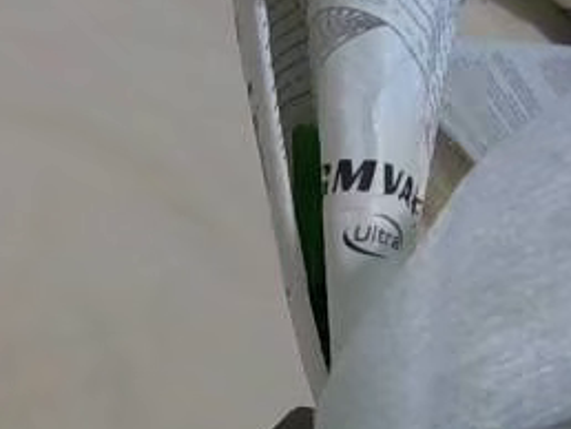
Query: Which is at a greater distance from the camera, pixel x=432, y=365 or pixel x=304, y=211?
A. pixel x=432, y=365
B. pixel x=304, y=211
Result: B
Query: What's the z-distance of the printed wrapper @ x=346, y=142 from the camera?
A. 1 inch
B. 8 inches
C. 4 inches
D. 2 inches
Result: C
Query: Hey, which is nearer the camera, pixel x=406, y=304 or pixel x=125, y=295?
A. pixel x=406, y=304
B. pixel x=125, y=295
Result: A
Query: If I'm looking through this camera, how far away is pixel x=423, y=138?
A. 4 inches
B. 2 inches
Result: A
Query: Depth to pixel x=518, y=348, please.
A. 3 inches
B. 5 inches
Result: A
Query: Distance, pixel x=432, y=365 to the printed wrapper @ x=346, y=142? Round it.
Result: 1 inch
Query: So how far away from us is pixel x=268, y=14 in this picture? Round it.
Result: 5 inches
